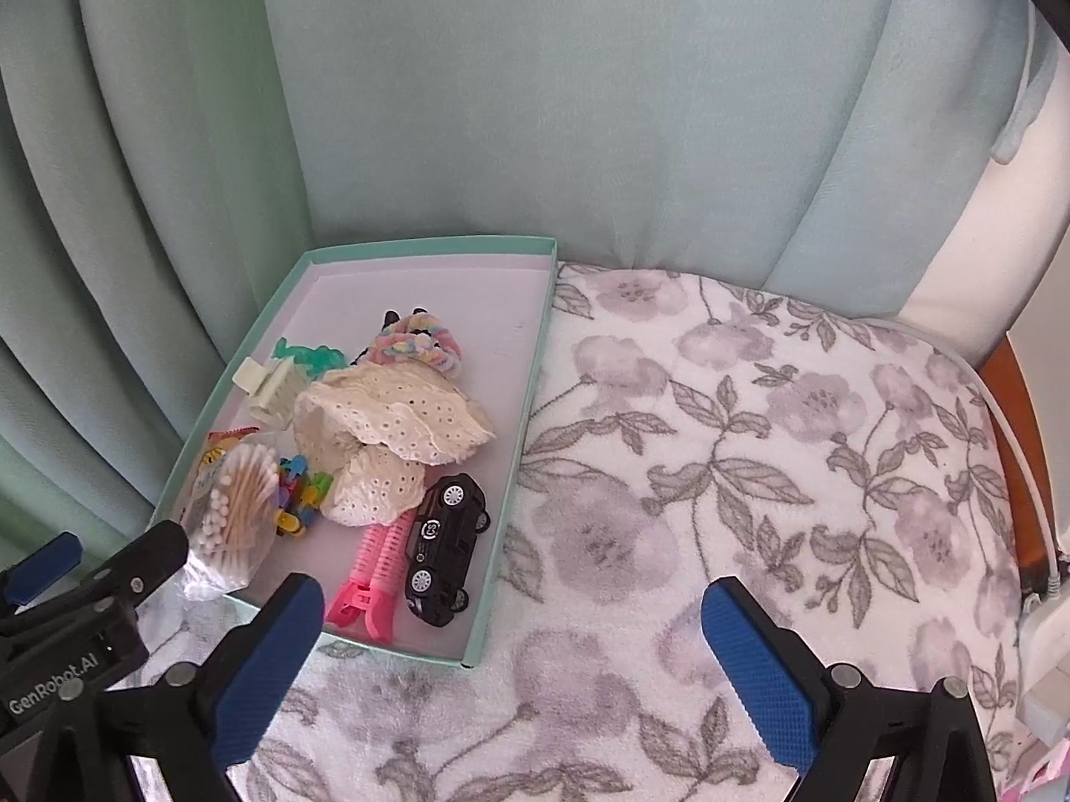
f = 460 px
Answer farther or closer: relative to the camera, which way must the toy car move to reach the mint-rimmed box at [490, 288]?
Farther.
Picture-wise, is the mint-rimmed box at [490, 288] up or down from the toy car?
Up.
